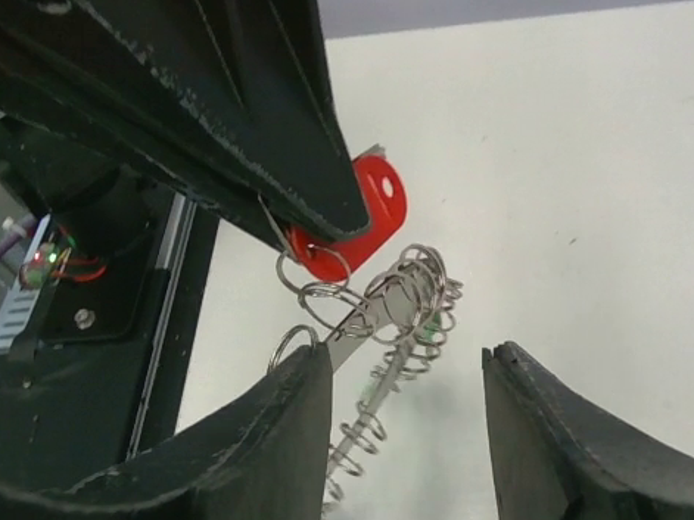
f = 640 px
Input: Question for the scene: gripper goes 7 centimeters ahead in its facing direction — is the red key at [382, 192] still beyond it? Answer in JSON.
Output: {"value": false}
